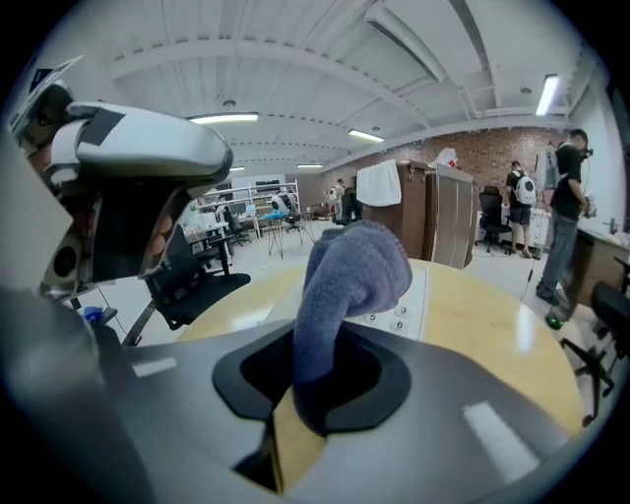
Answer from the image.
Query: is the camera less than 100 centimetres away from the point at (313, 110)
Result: No.
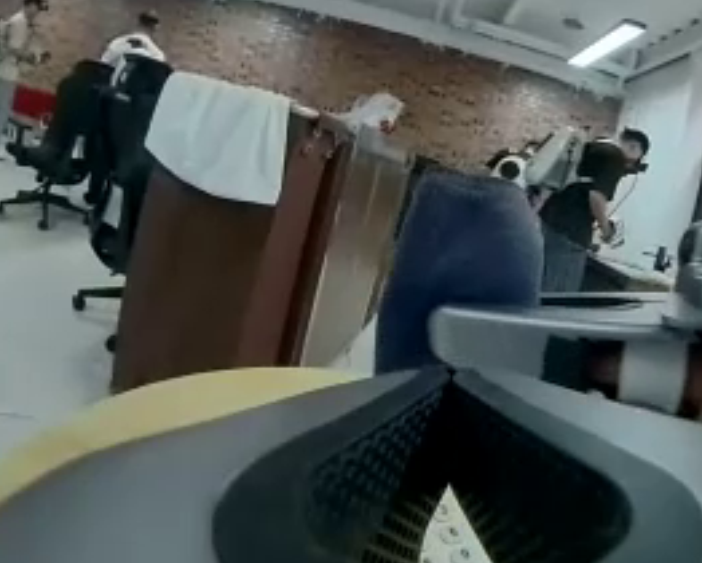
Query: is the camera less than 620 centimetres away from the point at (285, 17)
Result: Yes.
